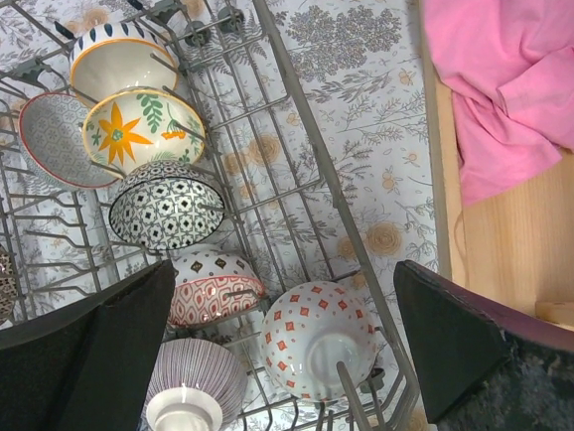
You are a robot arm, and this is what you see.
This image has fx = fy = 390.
Prompt: How much distance separates the camera from the spot at (504, 85)?
1. 9.6 centimetres
2. 78.8 centimetres
3. 39.1 centimetres
4. 19.4 centimetres
Response: 3

Prompt: How much distance separates the camera from the spot at (274, 121)?
1. 48.8 centimetres
2. 98.5 centimetres
Response: 1

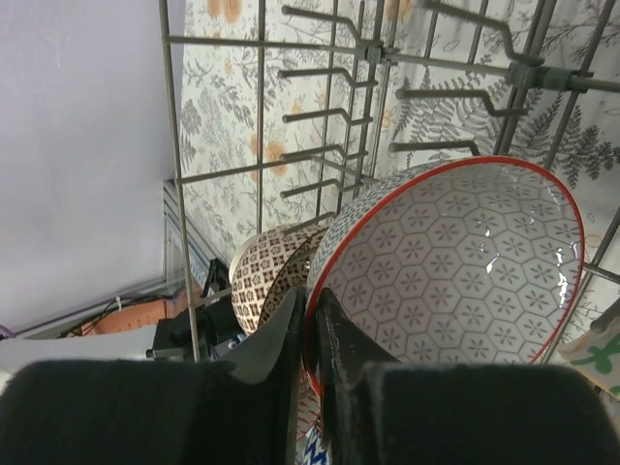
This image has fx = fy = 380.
Prompt: How much distance separates the camera from the spot at (318, 421)?
1. 11.7 centimetres
2. 36.6 centimetres
3. 64.8 centimetres
4. 20.7 centimetres
Response: 2

Prompt: How much distance separates the camera from the spot at (467, 244)?
1. 26.3 centimetres
2. 17.5 centimetres
Response: 2

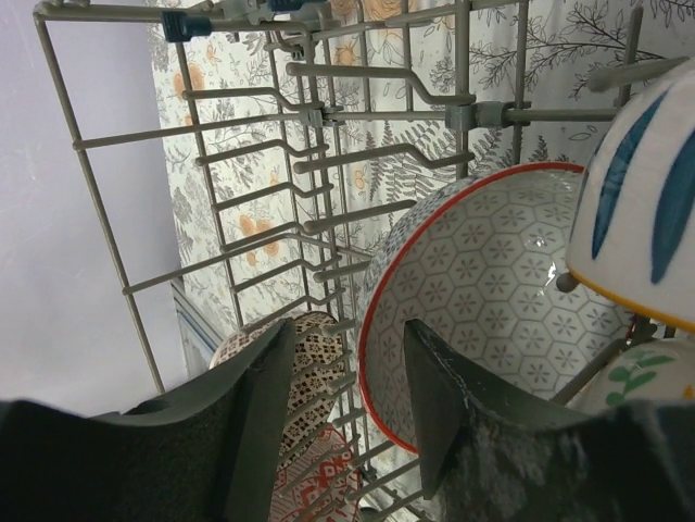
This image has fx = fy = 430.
Prompt: How much distance separates the camera from the spot at (601, 386)?
1. 7.7 centimetres
2. 12.1 centimetres
Response: 2

Prompt: How much distance separates the camera from the spot at (605, 107)?
1. 11.4 centimetres
2. 18.3 centimetres
3. 7.1 centimetres
Response: 2

